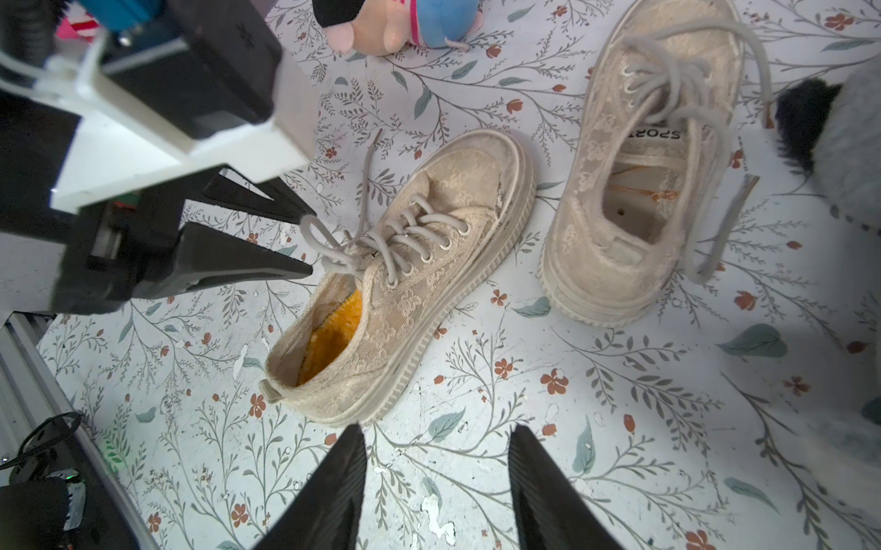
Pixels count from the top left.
The camera is separated from the orange insole located at [331, 333] by 221 mm.
